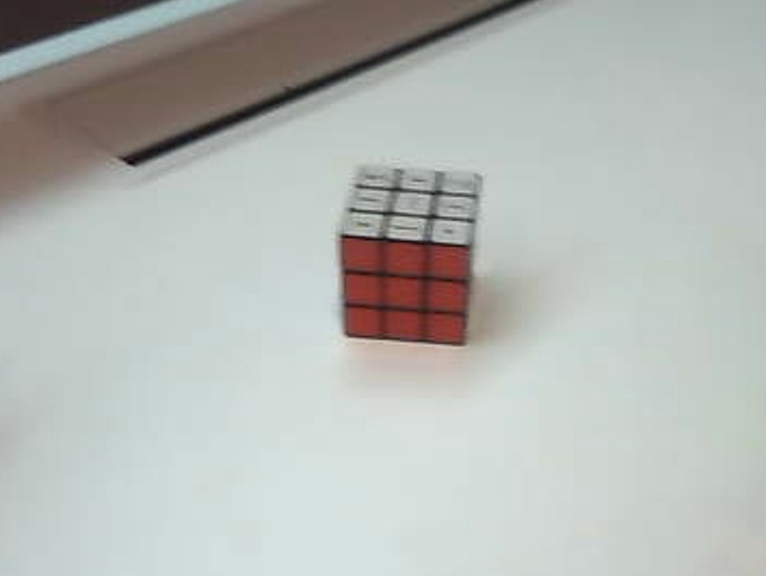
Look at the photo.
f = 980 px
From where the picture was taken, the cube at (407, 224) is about 16.6 inches away.
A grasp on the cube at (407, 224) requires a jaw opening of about 2.2 inches.
